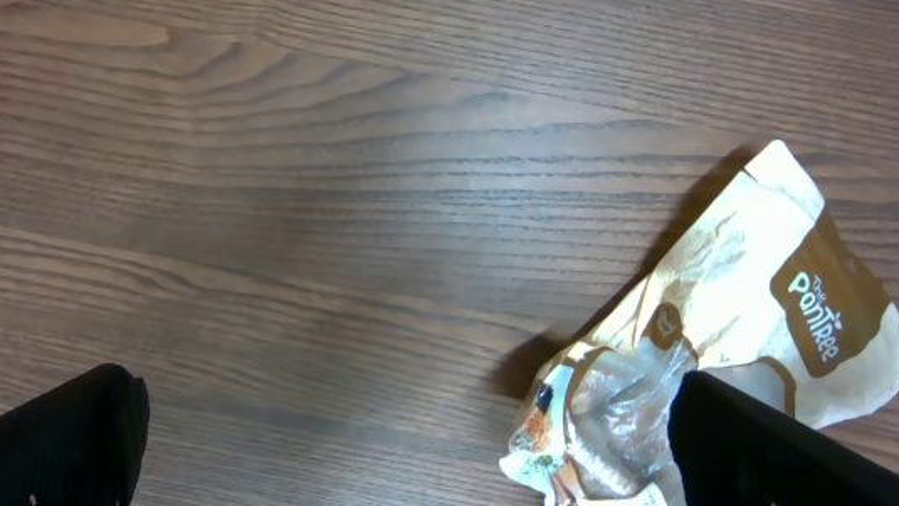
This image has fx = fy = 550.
Query: How far is the bag at <733, 320> from my fingertips?
Result: 26.6 centimetres.
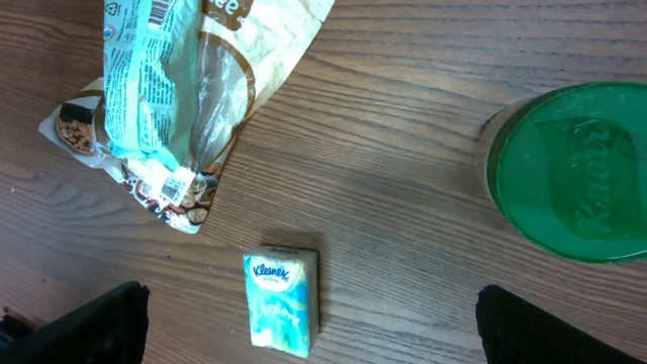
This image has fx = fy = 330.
Query: How far is the snack bags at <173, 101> from my fingertips?
Result: 17.1 centimetres.
